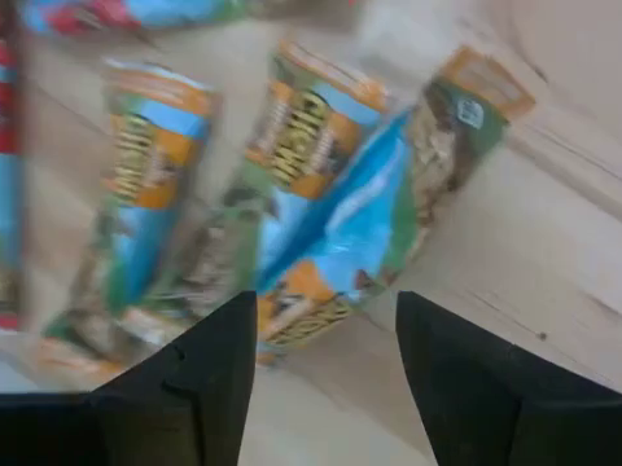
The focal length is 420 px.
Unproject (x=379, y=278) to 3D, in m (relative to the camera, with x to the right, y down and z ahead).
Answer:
(0.023, 0.016, 0.143)

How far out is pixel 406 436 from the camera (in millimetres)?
176

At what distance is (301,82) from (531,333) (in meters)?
0.13

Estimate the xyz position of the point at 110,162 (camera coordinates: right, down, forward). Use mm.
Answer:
(-88, -31, 180)

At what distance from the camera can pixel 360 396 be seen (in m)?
0.18

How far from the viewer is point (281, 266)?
0.495 feet

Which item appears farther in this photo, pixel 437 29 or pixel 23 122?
pixel 23 122

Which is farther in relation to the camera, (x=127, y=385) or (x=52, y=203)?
(x=52, y=203)

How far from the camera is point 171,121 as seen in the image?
15.6 centimetres

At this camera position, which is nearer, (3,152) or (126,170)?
(126,170)

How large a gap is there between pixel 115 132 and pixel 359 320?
0.12m

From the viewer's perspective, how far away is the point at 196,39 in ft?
0.54

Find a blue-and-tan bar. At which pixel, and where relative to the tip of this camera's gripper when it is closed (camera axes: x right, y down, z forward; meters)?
(359,212), offset (0.012, -0.026, 0.034)

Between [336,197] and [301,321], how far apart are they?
4.5cm

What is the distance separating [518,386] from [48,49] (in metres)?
0.21

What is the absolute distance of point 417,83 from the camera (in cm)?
15.3

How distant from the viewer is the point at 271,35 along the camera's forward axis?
0.526 feet

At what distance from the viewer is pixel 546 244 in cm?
15.3
